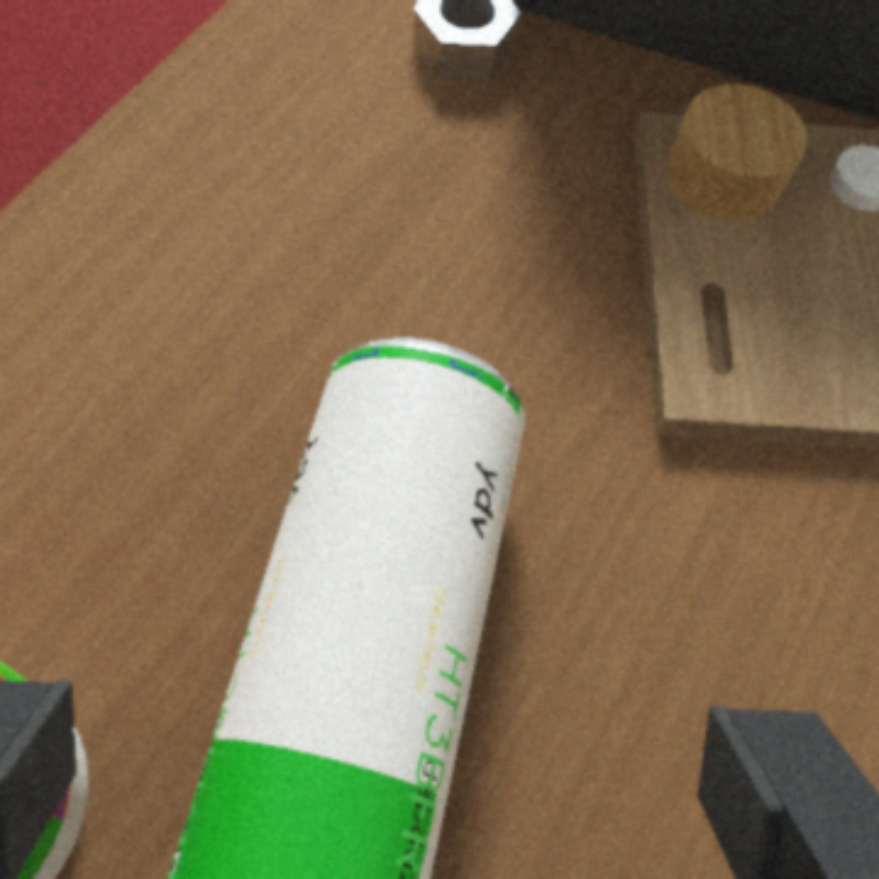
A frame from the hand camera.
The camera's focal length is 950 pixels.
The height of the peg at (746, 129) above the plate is 0.021 meters.
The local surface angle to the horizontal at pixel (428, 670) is 38 degrees.
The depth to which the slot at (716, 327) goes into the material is 0.007 meters.
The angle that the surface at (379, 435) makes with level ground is 15 degrees.
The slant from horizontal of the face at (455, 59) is 90 degrees.
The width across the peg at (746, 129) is 0.038 meters.
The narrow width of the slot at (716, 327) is 0.007 meters.
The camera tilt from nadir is 27 degrees.
